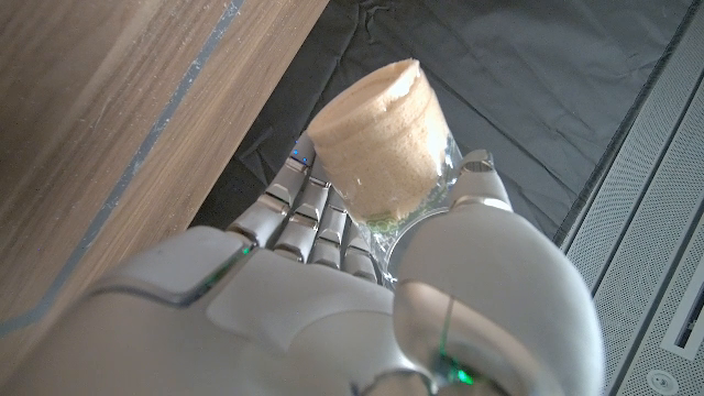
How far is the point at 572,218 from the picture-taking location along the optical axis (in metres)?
0.714

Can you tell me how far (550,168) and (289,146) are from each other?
0.703 meters

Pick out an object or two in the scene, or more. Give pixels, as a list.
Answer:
- sugar cup [385, 149]

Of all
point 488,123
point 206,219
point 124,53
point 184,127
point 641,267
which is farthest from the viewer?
point 641,267

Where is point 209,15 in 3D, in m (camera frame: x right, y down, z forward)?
(-0.139, -0.167, 0.232)

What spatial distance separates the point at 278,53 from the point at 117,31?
0.992ft

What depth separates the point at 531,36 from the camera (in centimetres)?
62.8

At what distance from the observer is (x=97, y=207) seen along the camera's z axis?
0.773 ft

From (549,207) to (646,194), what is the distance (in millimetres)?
904

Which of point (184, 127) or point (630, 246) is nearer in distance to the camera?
point (184, 127)

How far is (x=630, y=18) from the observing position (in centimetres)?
67.2

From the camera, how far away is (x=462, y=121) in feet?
2.026

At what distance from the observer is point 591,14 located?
0.651 meters

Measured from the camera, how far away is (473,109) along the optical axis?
620 mm

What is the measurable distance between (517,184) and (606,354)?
947mm

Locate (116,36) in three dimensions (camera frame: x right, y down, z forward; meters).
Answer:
(-0.162, -0.106, 0.165)

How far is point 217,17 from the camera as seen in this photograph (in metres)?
0.242

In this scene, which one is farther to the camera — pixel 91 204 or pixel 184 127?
pixel 184 127
